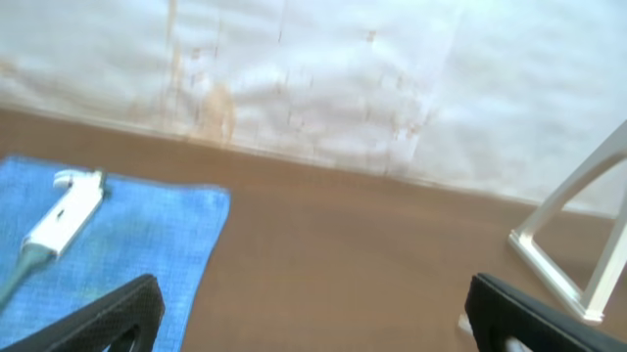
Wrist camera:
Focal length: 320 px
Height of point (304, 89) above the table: 139 millimetres.
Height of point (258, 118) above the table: 68 millimetres.
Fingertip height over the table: 184 millimetres.
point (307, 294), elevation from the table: 0 millimetres.
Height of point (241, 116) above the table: 67 millimetres.
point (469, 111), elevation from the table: 162 millimetres.
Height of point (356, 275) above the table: 0 millimetres.
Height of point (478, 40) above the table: 284 millimetres.
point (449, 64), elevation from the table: 234 millimetres.
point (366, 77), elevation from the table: 183 millimetres.
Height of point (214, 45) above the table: 181 millimetres.
